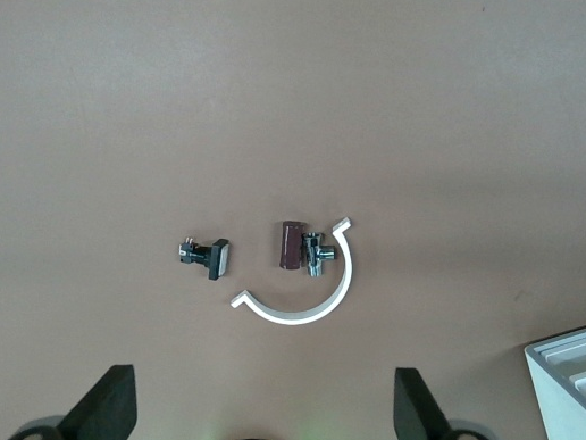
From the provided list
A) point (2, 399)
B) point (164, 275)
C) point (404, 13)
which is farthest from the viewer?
point (2, 399)

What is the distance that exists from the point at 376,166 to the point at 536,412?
1.497ft

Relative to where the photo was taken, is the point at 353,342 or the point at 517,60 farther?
the point at 353,342

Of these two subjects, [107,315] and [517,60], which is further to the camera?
[107,315]

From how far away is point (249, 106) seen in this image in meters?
0.563

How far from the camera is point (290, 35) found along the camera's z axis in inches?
21.36

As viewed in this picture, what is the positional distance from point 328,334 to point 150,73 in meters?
0.428

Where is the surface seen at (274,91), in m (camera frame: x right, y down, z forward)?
(-0.024, -0.162, 0.558)

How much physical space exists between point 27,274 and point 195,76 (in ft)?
1.211

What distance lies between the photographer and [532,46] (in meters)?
0.541

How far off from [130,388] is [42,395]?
0.653m

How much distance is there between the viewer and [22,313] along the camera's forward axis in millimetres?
635

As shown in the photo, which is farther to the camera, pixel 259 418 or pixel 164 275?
pixel 259 418

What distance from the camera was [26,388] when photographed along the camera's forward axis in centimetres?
66.4

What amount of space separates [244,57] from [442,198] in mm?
314

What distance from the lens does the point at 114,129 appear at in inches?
22.50

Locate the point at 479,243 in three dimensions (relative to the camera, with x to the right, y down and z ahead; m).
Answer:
(0.256, 0.033, 0.602)

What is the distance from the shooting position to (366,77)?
0.553 m

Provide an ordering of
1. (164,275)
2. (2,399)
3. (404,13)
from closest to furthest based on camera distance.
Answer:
1. (404,13)
2. (164,275)
3. (2,399)

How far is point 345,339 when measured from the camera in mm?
637

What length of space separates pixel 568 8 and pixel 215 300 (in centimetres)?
58.5

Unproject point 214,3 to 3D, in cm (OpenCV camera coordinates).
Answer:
(-9.6, -26.2, 53.5)

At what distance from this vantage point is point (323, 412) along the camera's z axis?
26.24 inches
